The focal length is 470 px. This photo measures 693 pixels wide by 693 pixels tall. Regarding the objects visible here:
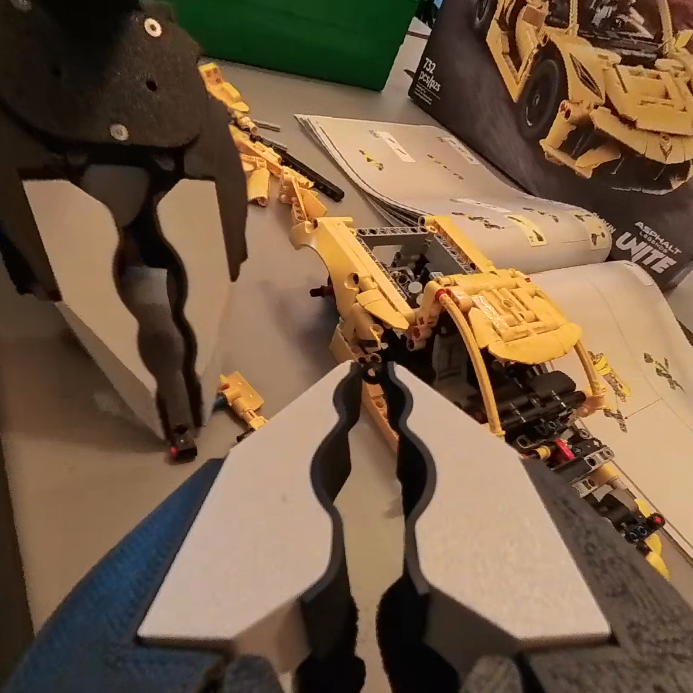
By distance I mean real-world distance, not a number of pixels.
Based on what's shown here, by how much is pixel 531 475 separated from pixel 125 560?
72 millimetres

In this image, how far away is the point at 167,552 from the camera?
7.4 centimetres

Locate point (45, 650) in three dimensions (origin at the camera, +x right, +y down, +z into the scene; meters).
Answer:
(-0.039, 0.040, 0.059)

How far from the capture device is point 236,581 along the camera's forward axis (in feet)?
0.221

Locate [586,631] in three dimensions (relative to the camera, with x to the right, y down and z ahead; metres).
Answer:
(0.032, 0.039, 0.056)

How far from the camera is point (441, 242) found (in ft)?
1.032

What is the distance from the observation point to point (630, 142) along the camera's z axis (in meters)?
0.451

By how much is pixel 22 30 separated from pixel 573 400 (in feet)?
0.865

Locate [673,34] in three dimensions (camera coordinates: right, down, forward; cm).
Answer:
(27.2, -25.2, 41.6)

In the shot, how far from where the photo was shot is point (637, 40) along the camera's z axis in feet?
1.431

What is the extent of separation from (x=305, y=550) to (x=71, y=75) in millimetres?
186

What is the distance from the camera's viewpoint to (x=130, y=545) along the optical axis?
0.247ft

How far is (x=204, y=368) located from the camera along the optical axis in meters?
0.203

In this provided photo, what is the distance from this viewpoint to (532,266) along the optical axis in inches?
14.94

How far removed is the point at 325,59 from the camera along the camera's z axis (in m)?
0.569
